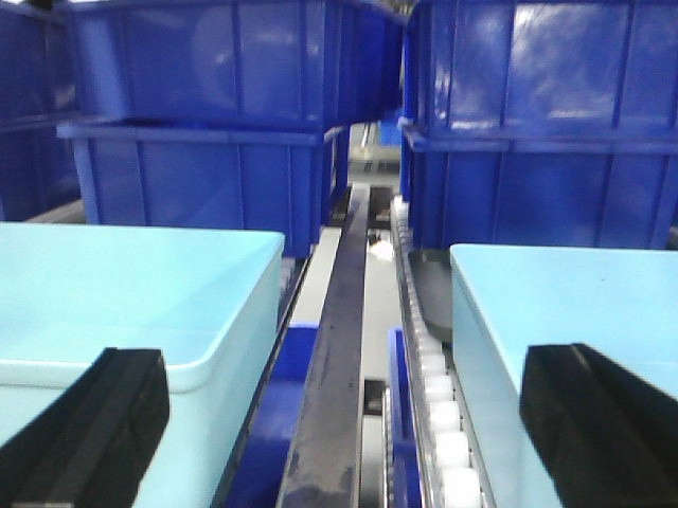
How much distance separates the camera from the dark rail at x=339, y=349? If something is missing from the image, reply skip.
about 0.455 m
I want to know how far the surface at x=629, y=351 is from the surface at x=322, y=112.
about 0.426 m
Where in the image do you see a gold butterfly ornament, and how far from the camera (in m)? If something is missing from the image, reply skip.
skip
